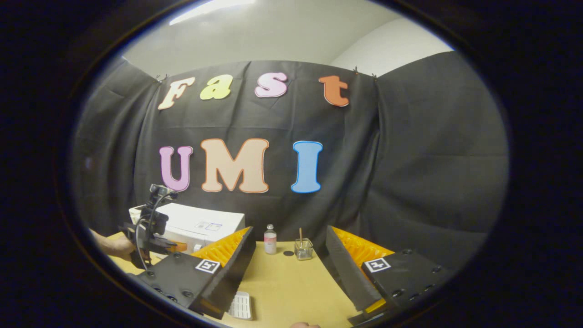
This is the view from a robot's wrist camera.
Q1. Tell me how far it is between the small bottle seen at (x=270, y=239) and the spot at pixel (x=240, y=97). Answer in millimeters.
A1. 1030mm.

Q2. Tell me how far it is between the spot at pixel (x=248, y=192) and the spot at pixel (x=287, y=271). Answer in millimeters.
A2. 558mm.

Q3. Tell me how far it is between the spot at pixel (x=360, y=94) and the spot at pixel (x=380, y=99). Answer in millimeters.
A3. 172mm.

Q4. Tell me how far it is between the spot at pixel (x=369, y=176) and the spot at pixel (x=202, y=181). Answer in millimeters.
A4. 1108mm.

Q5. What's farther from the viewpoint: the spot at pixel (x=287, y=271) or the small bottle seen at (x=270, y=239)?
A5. The small bottle seen at (x=270, y=239).

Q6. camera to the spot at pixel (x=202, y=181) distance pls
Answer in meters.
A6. 0.795m.

